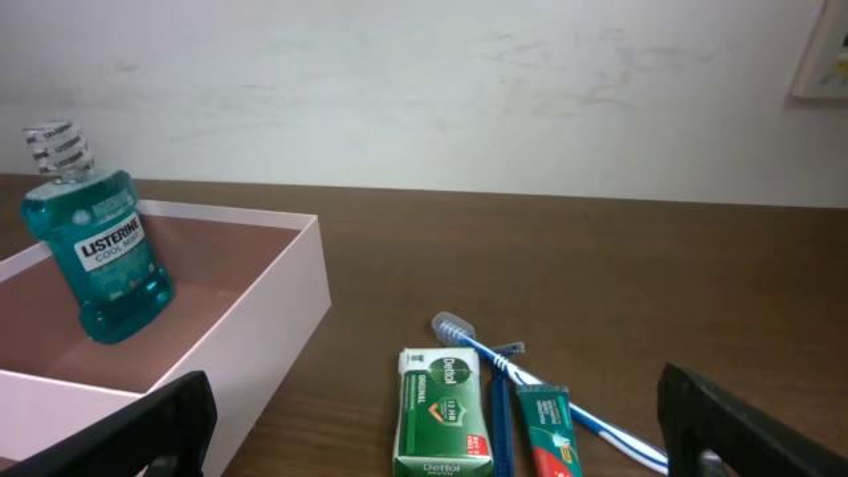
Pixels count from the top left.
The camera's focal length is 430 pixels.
How far is the toothpaste tube located at (543, 398) from my fingertips?

approximately 21.5 cm

In gripper terms, how much left/right and up/down until the tool tip points at the green Dettol soap packet located at (443, 448)?

1.2 cm right; 13.4 cm down

Is the separation between the blue-white toothbrush and the tool tip below 10 cm?

nope

In the approach direction, what's the distance between the fingertips and the green Dettol soap packet located at (443, 448)?

approximately 9.5 cm

